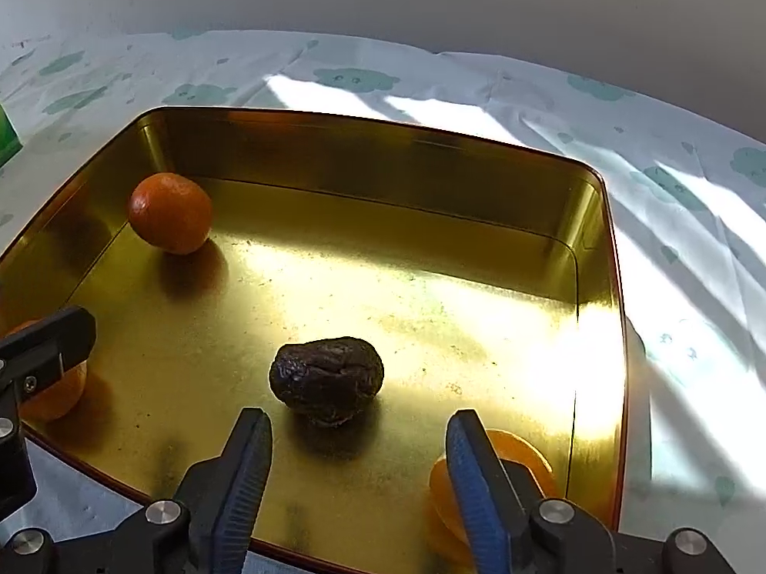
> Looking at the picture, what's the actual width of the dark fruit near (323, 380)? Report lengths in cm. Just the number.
3.8
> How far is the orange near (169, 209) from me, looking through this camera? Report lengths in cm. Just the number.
19.9
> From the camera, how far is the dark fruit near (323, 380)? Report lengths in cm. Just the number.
15.0
